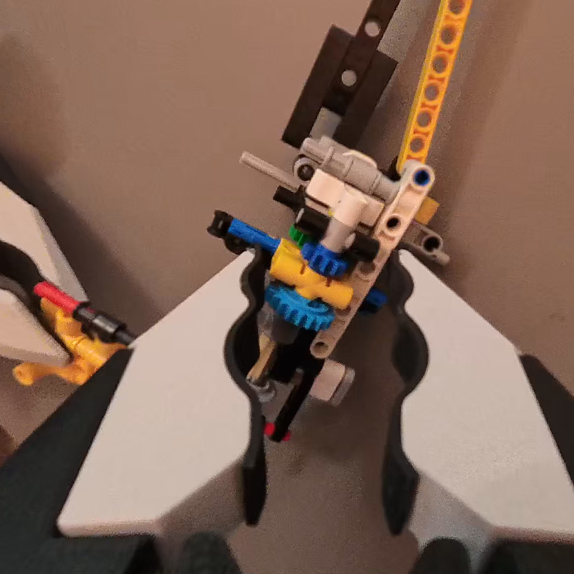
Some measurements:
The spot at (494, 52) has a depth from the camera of 0.16 m.
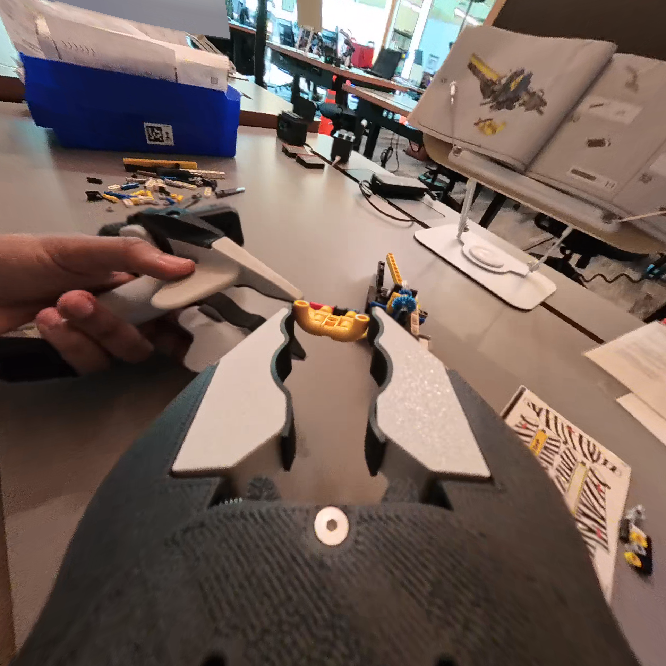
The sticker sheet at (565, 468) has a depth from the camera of 0.24 m.
